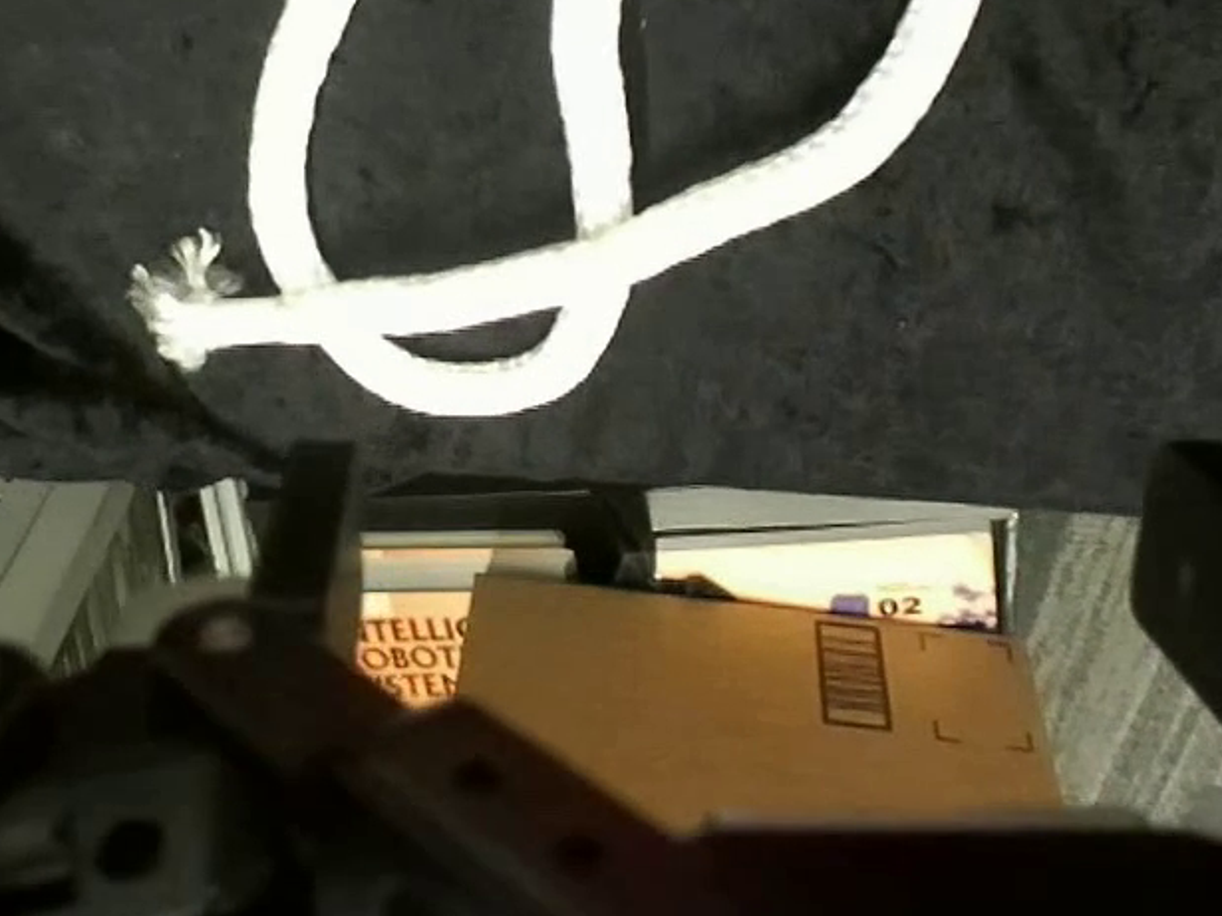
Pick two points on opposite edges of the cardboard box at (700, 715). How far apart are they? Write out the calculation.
Real size ≈ 34.1 cm
Edges: (459, 690), (1046, 751)
Size in the image = √((1046 - 459)² + (751 - 690)²) = 590 px
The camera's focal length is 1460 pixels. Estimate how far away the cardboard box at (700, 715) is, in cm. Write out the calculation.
Depth = focal length × real size / size in the image = 1460 × 34.1 / 590 = 84.4 cm
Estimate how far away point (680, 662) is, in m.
0.880
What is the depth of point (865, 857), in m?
0.093
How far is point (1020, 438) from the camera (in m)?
0.378
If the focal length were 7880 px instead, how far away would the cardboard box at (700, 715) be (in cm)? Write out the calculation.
Depth = focal length × real size / size in the image = 7880 × 34.1 / 590 = 455.4 cm
